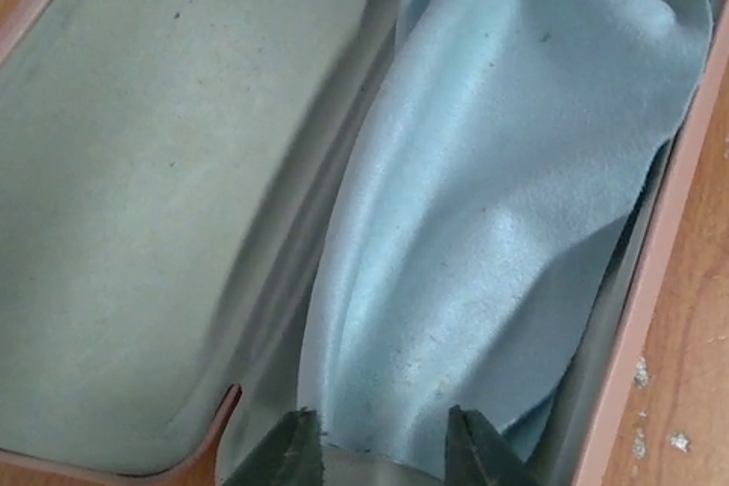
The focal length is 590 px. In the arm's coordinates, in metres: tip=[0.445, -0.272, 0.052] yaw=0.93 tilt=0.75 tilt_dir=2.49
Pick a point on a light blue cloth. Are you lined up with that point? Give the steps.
Light blue cloth: at (549, 62)
Where the gripper would land if lowered vertically: (382, 445)
Gap right in the picture ~ 0.037 m
Gap up in the picture ~ 0.080 m
Picture right, in the arm's axes = (cos(yaw), sin(yaw)) = (cos(0.93), sin(0.93)) = (0.598, 0.802)
Picture up, in the arm's axes = (-sin(yaw), cos(yaw)) = (-0.802, 0.598)
Move = gap right * picture right + gap up * picture up = 0.037 * (0.598, 0.802) + 0.080 * (-0.802, 0.598) = (-0.042, 0.078) m
Target = tip + move = (0.445, -0.272) + (-0.042, 0.078) = (0.403, -0.194) m
Length of the move = sqrt((-0.042)**2 + 0.078**2) = 0.089 m
Lined up (within 0.02 m)? 0.089 >= 0.02, so no
